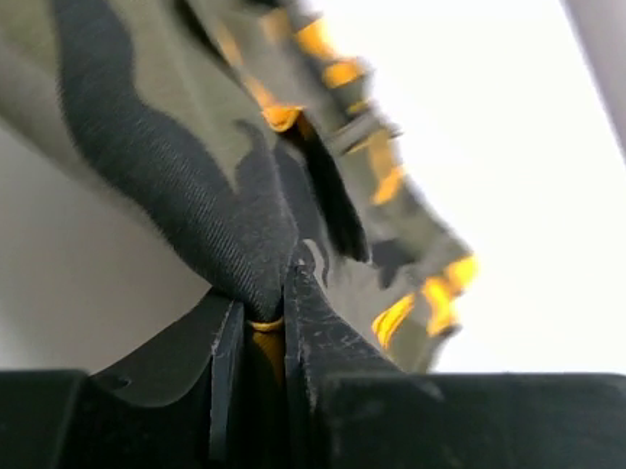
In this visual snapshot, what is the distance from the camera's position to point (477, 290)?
1.340ft

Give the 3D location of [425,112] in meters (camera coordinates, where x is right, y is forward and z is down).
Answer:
(0.082, 0.415, -0.090)

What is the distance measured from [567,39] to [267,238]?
0.522m

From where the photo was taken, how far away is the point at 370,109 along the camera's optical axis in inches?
12.47

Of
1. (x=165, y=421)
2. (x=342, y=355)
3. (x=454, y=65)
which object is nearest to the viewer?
(x=165, y=421)

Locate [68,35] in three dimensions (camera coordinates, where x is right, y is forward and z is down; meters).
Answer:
(-0.054, 0.122, -0.044)

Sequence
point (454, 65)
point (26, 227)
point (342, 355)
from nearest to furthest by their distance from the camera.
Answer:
1. point (342, 355)
2. point (26, 227)
3. point (454, 65)

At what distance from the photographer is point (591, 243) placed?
1.624ft

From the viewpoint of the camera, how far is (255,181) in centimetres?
13.3

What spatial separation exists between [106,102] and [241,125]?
3.8 cm

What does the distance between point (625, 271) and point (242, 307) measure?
49.8cm

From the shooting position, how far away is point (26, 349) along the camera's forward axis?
9.82 inches

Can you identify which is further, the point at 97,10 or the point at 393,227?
the point at 393,227

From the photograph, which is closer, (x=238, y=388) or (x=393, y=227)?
(x=238, y=388)

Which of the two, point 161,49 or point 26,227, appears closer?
point 161,49

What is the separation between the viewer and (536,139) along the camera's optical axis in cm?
48.1

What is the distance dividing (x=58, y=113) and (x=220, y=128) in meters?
0.038

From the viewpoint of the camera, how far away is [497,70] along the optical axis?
47.2 cm

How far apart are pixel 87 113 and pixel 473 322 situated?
334 mm

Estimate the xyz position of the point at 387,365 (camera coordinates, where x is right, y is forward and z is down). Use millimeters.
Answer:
(11, 83, 19)

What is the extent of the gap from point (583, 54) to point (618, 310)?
0.247 metres

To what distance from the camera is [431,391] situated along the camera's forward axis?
1.31 inches

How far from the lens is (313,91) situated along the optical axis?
29.5cm
